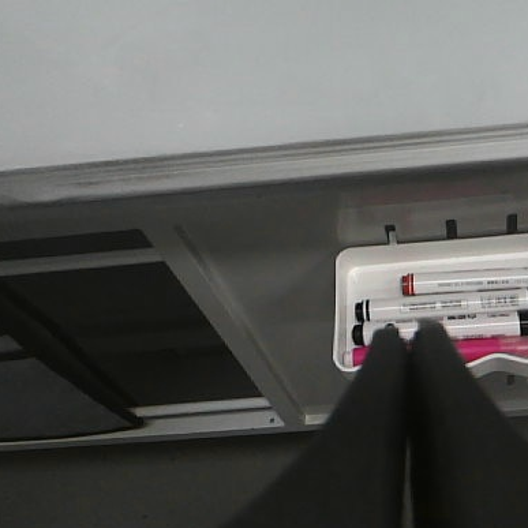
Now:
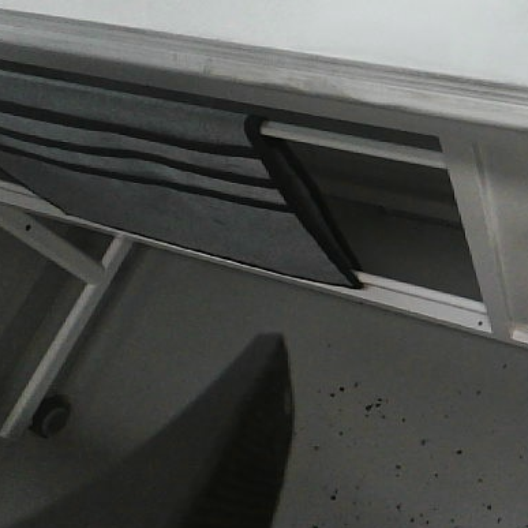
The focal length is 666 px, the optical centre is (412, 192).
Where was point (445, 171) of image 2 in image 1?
[163, 263]
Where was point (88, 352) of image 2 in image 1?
out of view
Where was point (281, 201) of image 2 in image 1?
[16, 347]
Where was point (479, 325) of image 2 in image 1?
[271, 422]
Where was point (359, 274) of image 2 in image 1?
[136, 410]
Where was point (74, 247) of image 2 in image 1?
out of view
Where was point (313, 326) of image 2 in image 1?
[122, 503]
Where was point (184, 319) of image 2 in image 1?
out of view
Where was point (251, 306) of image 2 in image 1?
[47, 505]
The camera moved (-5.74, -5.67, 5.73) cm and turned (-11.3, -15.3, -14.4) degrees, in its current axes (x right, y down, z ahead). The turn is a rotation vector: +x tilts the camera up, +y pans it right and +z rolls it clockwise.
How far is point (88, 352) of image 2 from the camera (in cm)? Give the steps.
Match in image 1: out of view, so can't triangulate
Depth ≈ 117.4 cm
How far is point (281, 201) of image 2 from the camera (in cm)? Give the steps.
Match in image 1: (16, 347)
Lens distortion: small
With the camera's turn undone = (16, 347) rotated by (11.3, 15.3, 14.4) degrees = (223, 135)
Shift in y = 135 − 201 = -66 px
Pixels from centre = 135 − 192 = -57 px
Depth = (focal length × move down − pixels from centre × move ahead) ÷ shift = (666 × (-5.67) − (-57) × 5.73) ÷ (-66) = (-3776.22 − (-326.61)) ÷ (-66) = -3449.61 ÷ (-66) = 52.3 cm
